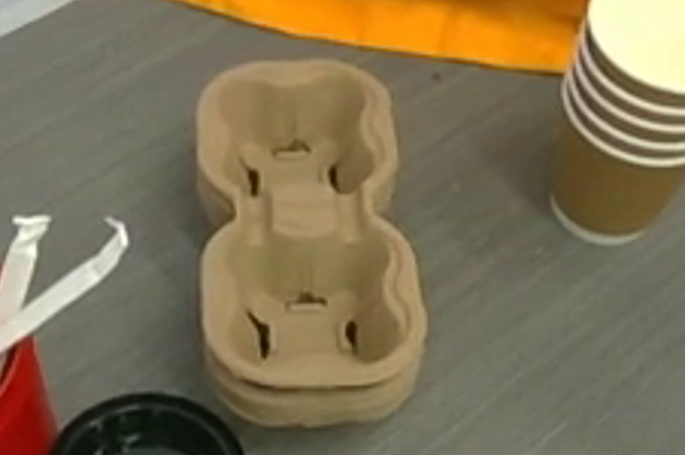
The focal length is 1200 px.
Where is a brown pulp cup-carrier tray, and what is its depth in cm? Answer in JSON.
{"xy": [316, 313], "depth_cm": 62.2}
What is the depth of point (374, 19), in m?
0.768
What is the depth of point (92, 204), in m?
0.695
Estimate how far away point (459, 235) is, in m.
0.692
